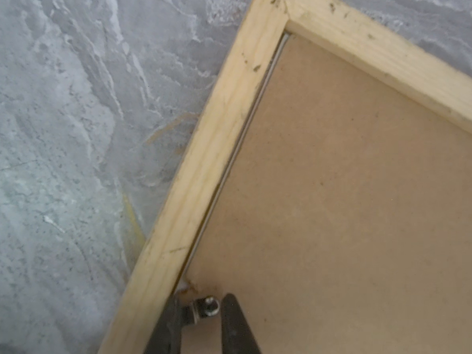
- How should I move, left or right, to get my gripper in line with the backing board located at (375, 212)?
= right
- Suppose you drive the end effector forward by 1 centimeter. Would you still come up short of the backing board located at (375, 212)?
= yep
